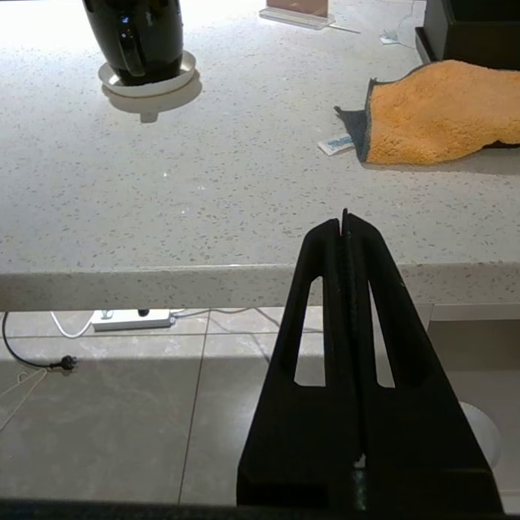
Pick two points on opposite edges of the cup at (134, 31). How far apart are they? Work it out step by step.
Physical size ≈ 8.2 cm
Edge pixels: (93, 33), (181, 29)
Size in the image = √((181 - 93)² + (33 - 29)²) = 88 px
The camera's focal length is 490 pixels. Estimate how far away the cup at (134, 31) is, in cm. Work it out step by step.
Depth = focal length × physical size / size in the image = 490 × 8.2 / 88 = 45.7 cm
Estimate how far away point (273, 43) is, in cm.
58.3
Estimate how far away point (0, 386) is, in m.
1.225
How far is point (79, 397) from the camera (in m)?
1.198
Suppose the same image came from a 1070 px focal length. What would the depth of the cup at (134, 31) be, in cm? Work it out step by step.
Depth = focal length × physical size / size in the image = 1070 × 8.2 / 88 = 99.7 cm
